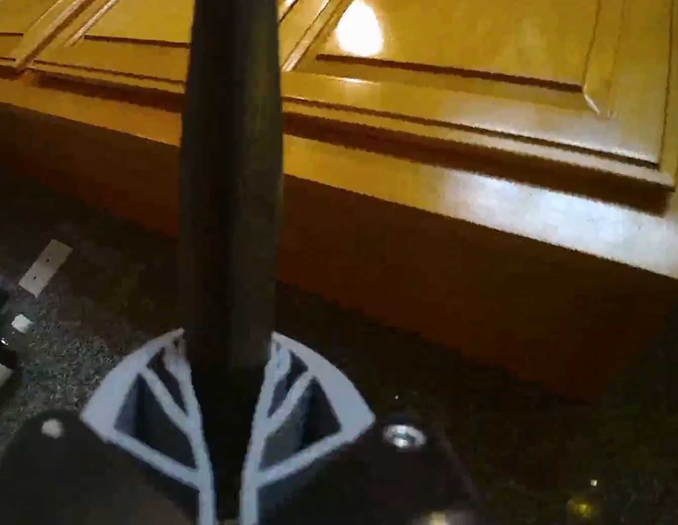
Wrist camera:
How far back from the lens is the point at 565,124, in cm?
39.3 cm.
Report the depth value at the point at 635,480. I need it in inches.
20.6 in.
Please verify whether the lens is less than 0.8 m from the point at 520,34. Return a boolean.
True
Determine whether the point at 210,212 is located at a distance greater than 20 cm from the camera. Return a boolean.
False
